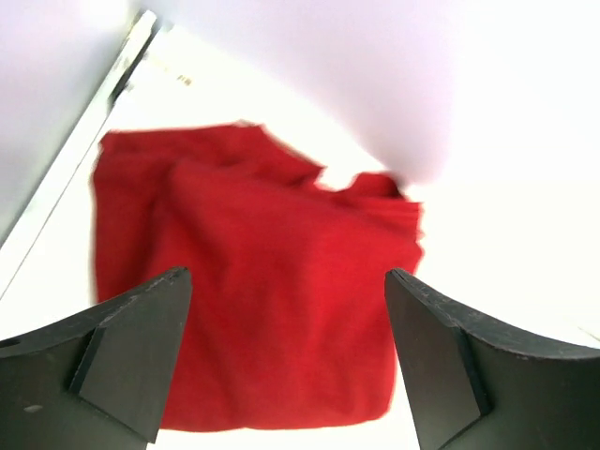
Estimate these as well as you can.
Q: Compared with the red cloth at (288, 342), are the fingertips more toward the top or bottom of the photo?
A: top
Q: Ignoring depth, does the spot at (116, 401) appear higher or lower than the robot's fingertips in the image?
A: lower
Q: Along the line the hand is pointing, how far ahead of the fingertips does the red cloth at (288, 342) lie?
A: approx. 19 millimetres
